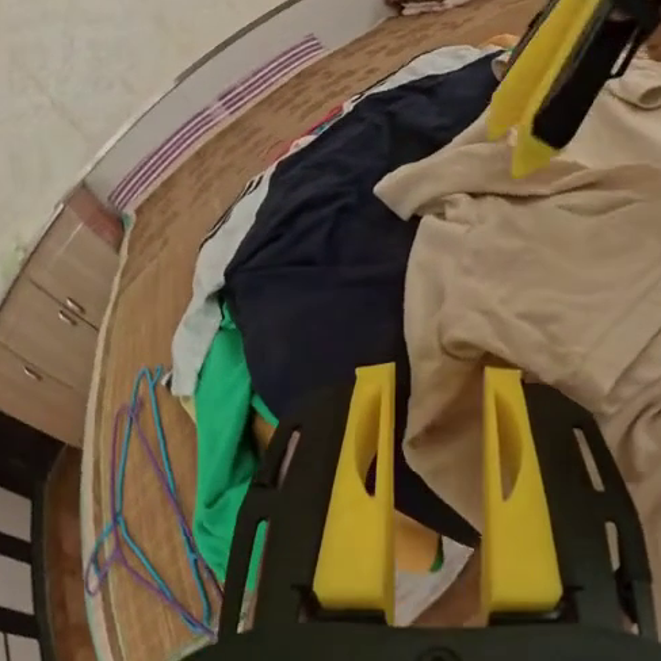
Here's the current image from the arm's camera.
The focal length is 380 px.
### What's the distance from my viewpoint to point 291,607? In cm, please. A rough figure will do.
Maybe 6 cm.

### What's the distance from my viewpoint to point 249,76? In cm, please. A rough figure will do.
Maybe 183 cm.

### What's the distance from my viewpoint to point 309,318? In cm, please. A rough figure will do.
Maybe 33 cm.

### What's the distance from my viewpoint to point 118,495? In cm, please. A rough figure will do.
Maybe 57 cm.

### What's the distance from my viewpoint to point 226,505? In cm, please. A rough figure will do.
Maybe 25 cm.

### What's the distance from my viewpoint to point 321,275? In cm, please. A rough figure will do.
Maybe 36 cm.

